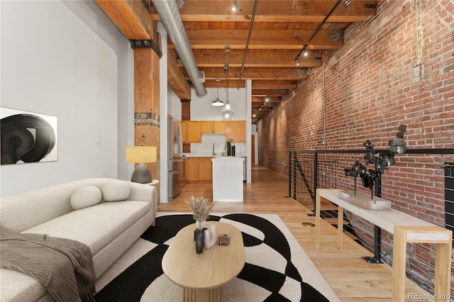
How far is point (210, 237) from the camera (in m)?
1.597
